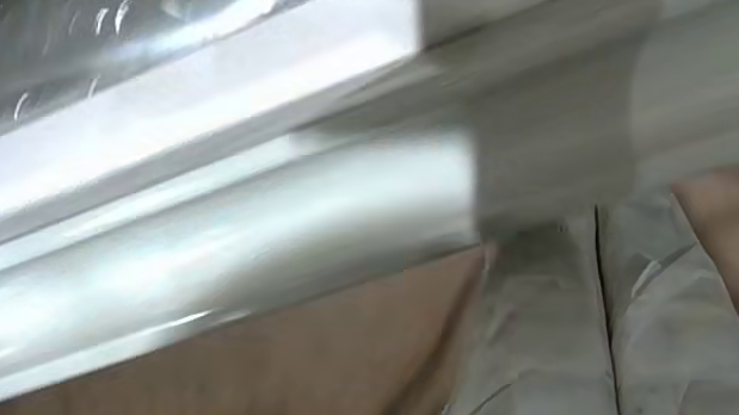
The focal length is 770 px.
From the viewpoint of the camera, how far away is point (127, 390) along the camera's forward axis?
0.894 m

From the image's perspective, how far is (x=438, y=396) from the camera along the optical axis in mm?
781

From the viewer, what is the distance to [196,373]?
85.8cm

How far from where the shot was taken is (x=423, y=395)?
2.558ft
